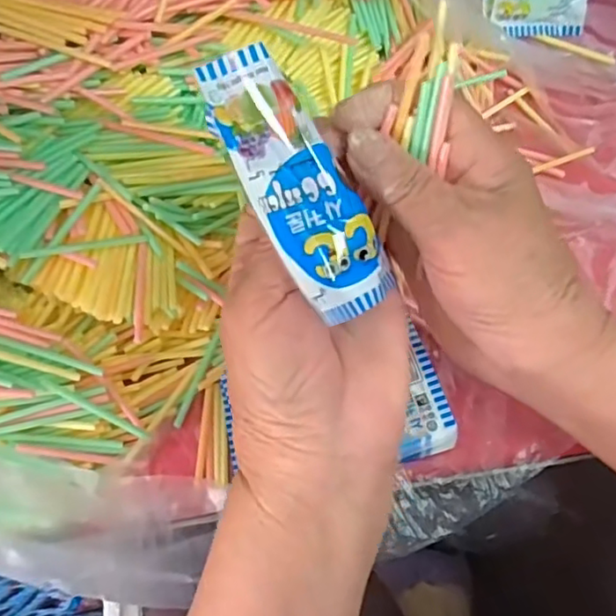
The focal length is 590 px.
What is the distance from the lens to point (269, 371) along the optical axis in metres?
0.207

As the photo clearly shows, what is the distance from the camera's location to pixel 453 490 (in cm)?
28.9

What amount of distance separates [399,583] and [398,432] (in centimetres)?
38.2

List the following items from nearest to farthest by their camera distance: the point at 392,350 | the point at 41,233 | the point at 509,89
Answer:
the point at 392,350
the point at 41,233
the point at 509,89

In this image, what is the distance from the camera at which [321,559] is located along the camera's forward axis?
0.207 meters

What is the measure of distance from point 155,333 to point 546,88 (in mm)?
295

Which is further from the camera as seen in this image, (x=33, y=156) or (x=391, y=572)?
(x=391, y=572)

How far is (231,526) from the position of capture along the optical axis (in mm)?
214

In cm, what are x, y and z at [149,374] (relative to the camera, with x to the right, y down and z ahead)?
(-8.5, 3.6, 31.9)

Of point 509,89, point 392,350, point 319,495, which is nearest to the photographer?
point 319,495

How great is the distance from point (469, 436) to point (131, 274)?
0.194 metres

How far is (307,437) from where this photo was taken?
0.668 ft

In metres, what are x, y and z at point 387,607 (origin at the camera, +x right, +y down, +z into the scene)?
(0.057, 0.215, 0.427)

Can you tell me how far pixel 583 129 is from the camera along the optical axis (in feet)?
1.204

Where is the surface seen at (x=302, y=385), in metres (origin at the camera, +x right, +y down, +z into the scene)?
(-0.002, 0.027, 0.206)

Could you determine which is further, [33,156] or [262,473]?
[33,156]

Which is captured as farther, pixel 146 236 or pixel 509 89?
pixel 509 89

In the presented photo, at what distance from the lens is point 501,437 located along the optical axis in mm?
306

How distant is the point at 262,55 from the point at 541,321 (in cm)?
13.7

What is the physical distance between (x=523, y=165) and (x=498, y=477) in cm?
15.6

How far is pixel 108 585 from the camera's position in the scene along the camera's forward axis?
0.796 ft

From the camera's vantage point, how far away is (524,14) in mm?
392

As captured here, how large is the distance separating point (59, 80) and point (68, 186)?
0.170 feet
